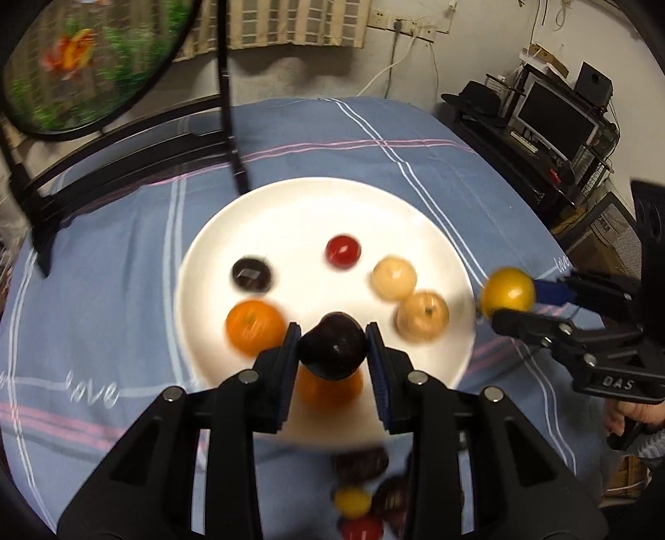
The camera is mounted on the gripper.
which is nearer, the orange tangerine near [255, 326] or the white plate near [291, 208] -> the orange tangerine
What's the range from the camera to the glossy red fruit near [343, 251]? Measure in cm. -> about 22.4 cm
what is distance between the dark purple plum near [333, 351] and the orange tangerine near [255, 326]
Measure in cm. -> about 7.7 cm
Which has the lower depth value, the dark purple plum near [333, 351] or the dark faceted fruit near [252, 274]? -> the dark purple plum
Need depth of the point at [296, 52] from the camera. Measure in cm. -> about 67.3 cm
Using depth, how far is the point at [326, 409] from the point at [296, 52]? Measure in cm. -> about 103.0 cm
How much is the distance from the dark faceted fruit near [252, 274] to the glossy red fruit near [343, 251]? Measure in cm. -> about 8.0 cm
Need depth of the point at [326, 409] from the camera. Measure in cm. -> about 15.7 cm
